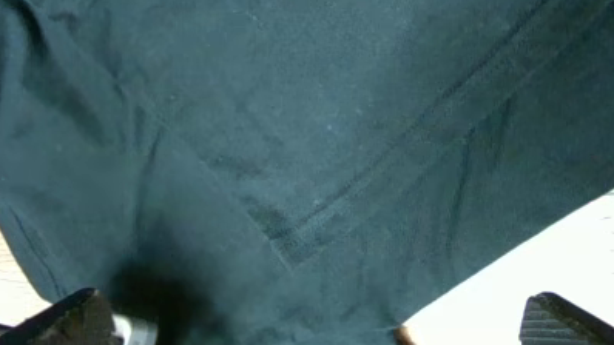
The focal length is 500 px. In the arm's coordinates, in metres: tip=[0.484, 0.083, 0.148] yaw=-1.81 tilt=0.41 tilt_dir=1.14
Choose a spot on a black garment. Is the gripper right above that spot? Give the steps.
Black garment: pixel (276, 76)
Going straight down, the gripper lands at: (448, 105)
Error right in the picture ≈ -0.089 m
Error up in the picture ≈ 0.004 m
Picture right, in the arm's axes = (cos(yaw), sin(yaw)) = (cos(-1.81), sin(-1.81)) = (-0.237, -0.972)
Picture up, in the arm's axes = (-sin(yaw), cos(yaw)) = (0.972, -0.237)
Move = error right * picture right + error up * picture up = -0.089 * (-0.237, -0.972) + 0.004 * (0.972, -0.237) = (0.025, 0.086) m
Goal = tip + move = (0.484, 0.083) + (0.025, 0.086) = (0.509, 0.169) m
Length of the move = sqrt(0.025^2 + 0.086^2) = 0.090 m
Lined up (within 0.02 m)? 0.090 >= 0.02, so no
